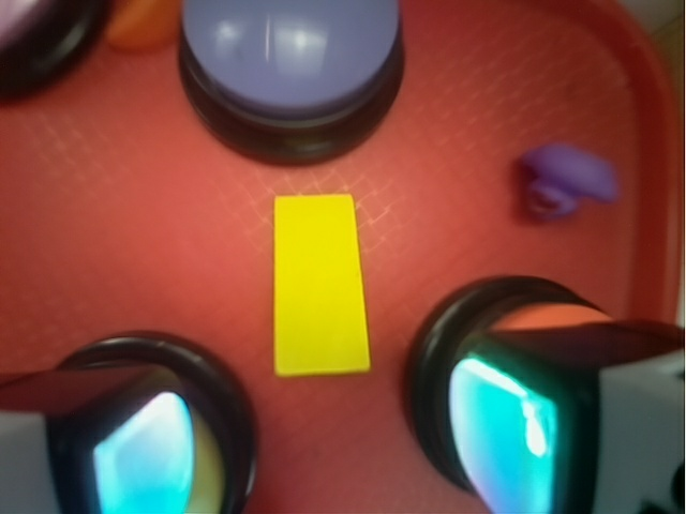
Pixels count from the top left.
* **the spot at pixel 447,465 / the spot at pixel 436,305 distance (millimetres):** 59
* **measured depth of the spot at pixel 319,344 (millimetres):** 112
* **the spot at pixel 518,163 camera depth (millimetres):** 146
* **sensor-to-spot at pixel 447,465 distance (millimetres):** 126
